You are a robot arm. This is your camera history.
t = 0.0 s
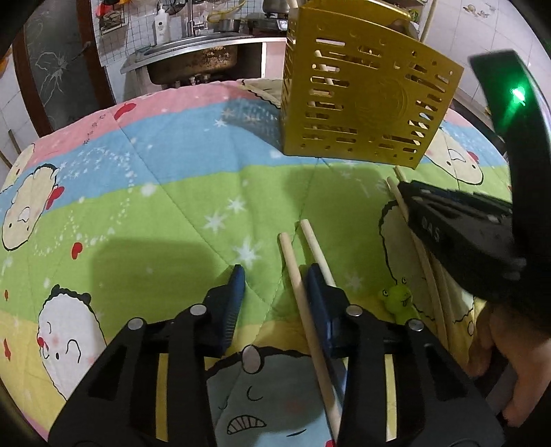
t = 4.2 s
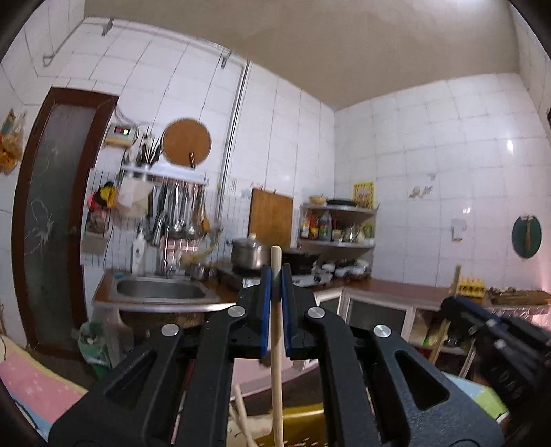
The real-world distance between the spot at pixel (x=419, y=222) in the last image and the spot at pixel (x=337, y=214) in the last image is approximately 793 millimeters.
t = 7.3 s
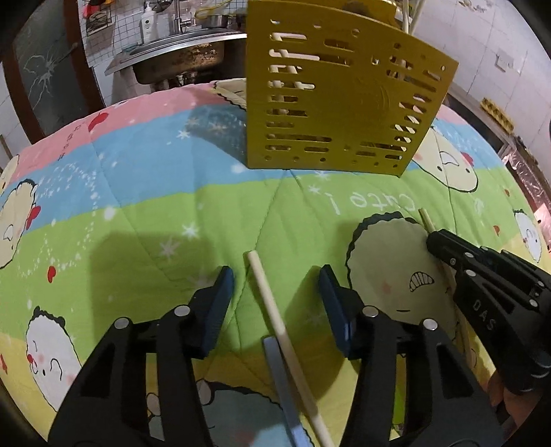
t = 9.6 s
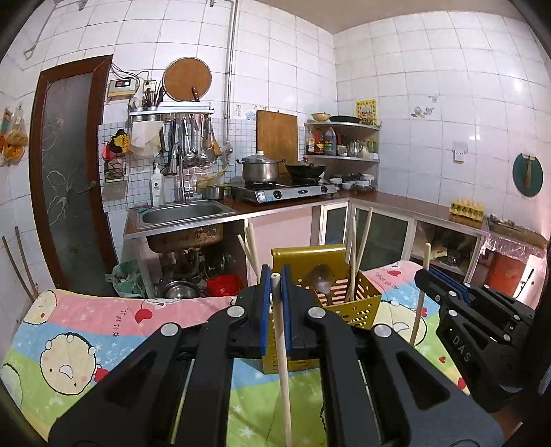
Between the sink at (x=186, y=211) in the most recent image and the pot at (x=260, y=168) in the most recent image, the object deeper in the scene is the pot.
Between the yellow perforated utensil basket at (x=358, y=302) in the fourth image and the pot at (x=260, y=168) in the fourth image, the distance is 1169 millimeters.
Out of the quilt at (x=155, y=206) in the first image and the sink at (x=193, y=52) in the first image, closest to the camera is the quilt.
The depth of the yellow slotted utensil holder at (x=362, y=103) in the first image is 140 millimeters.
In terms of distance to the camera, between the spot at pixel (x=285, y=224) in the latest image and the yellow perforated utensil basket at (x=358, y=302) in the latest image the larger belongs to the spot at pixel (x=285, y=224) in the latest image.
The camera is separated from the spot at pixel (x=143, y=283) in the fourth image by 1012 millimeters.
